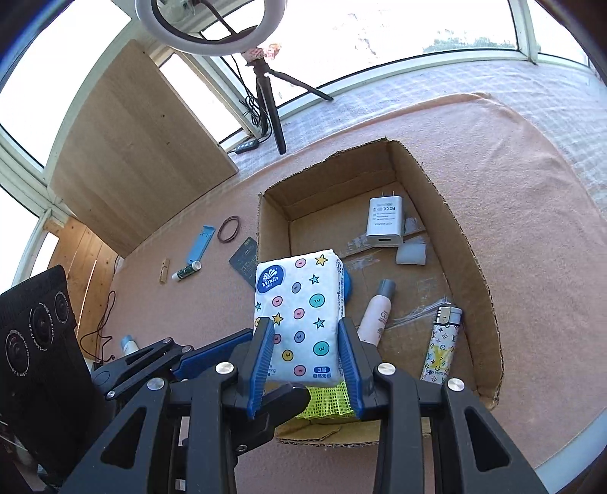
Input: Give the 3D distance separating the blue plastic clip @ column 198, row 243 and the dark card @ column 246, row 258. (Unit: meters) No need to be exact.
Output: That's roughly 0.14 meters.
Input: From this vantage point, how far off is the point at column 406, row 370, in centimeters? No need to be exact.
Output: Its depth is about 17 centimeters.
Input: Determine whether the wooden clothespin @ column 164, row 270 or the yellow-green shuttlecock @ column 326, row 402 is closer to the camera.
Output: The nearer one is the yellow-green shuttlecock.
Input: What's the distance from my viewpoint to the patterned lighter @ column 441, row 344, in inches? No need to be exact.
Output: Approximately 6 inches.
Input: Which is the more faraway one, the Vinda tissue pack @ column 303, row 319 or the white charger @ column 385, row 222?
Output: It's the white charger.
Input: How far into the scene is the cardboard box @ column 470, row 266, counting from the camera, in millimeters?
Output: 139 millimeters from the camera.
